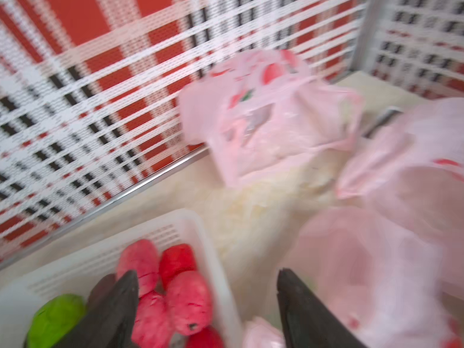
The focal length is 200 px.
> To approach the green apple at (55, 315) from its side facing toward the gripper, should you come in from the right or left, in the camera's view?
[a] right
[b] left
a
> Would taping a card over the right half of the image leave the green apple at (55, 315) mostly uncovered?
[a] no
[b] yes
b
